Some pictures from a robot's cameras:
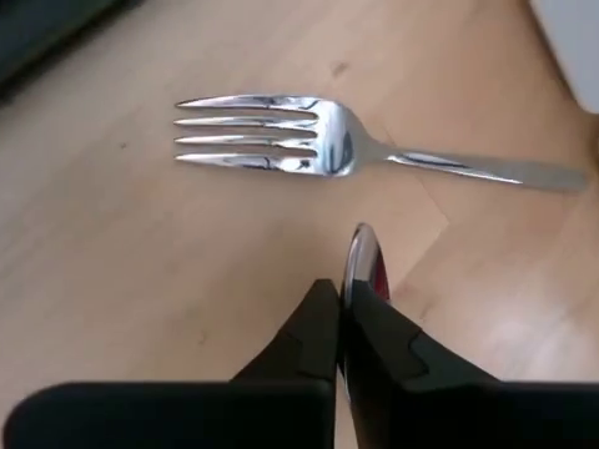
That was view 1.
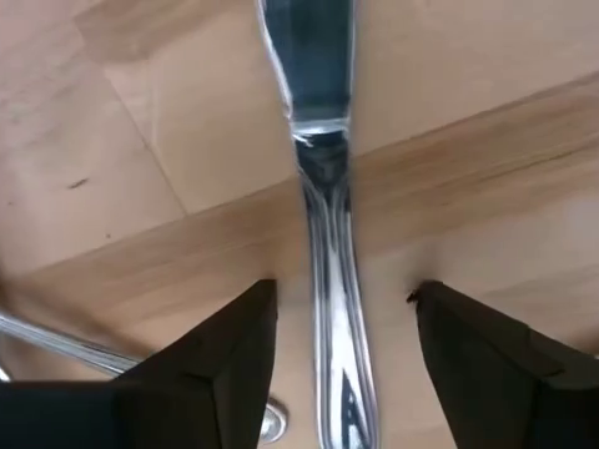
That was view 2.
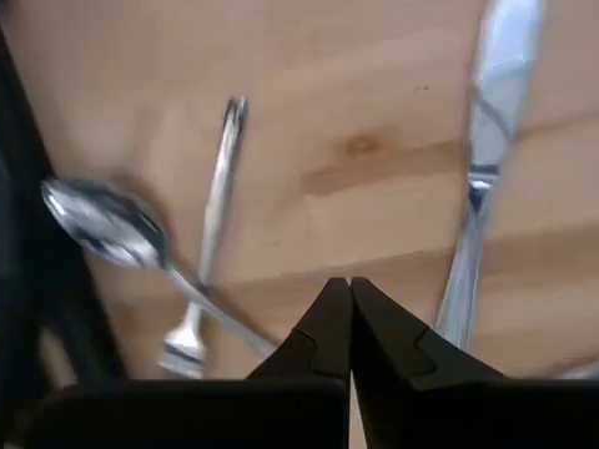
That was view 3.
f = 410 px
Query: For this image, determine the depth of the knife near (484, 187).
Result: The knife near (484, 187) sits about 0.175 metres away.
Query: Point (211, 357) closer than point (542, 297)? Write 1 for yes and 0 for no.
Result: 0
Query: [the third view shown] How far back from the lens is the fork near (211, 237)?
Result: 0.203 metres, roughly.
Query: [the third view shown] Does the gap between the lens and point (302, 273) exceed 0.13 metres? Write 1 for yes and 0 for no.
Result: 1
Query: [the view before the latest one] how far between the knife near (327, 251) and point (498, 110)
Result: 0.049 metres or so.
